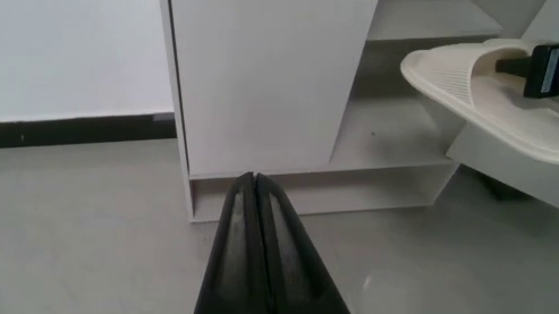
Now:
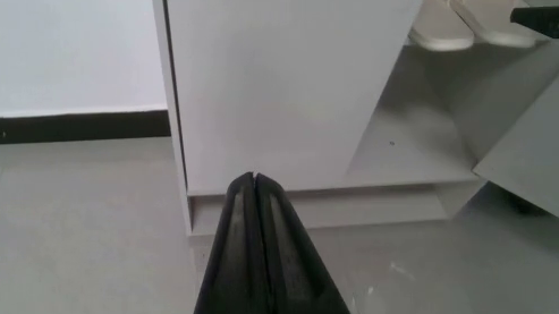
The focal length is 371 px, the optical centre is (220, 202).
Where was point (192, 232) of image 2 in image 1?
[194, 219]
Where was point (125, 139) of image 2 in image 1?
[132, 141]
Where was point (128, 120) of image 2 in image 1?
[135, 123]
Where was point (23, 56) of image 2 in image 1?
[42, 64]
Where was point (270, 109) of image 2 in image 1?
[260, 95]
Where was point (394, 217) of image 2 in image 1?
[379, 203]
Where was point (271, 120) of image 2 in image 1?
[261, 105]
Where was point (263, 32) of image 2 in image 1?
[251, 26]
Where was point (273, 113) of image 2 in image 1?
[263, 99]
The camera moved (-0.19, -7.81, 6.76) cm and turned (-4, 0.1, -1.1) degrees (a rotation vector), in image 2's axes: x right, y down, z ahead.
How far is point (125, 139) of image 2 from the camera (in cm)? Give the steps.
Match in image 1: (132, 141)
Lens distortion: small
Corrected for the turn = (132, 141) rotated by (4, -0.1, 1.1) degrees = (132, 112)
Shift in y = 112 − 139 = -27 px
Pixels from centre = 112 − 202 = -90 px
Depth = (focal length × move down − pixels from centre × move ahead) / shift = (371 × (-7.81) − (-90) × 6.76) / (-27) = (-2897.51 − (-608.4)) / (-27) = -2289.11 / (-27) = 84.8 cm
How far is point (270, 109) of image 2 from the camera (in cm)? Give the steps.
Match in image 1: (260, 95)
Lens distortion: small
Corrected for the turn = (260, 95) rotated by (4, -0.1, 1.1) degrees = (263, 67)
Shift in y = 67 − 109 = -42 px
Pixels from centre = 67 − 202 = -135 px
Depth = (focal length × move down − pixels from centre × move ahead) / shift = (371 × (-7.81) − (-135) × 6.76) / (-42) = (-2897.51 − (-912.6)) / (-42) = -1984.91 / (-42) = 47.3 cm
